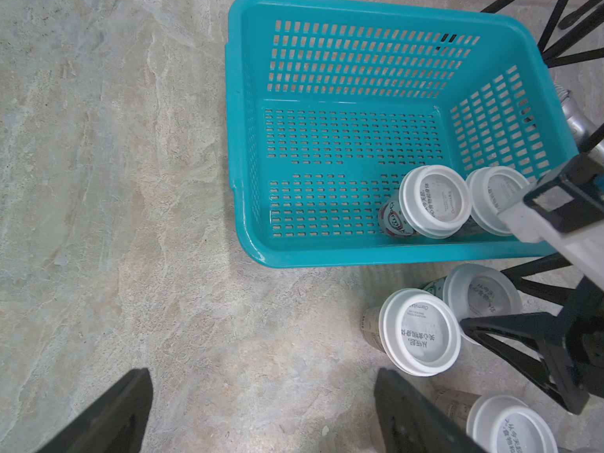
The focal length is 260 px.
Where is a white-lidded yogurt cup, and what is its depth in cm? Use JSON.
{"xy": [493, 184], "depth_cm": 27.5}
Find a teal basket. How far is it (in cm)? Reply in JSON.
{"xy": [368, 90], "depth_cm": 35.4}
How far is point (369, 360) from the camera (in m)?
0.291
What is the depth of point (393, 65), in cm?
32.8
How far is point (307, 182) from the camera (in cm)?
33.5
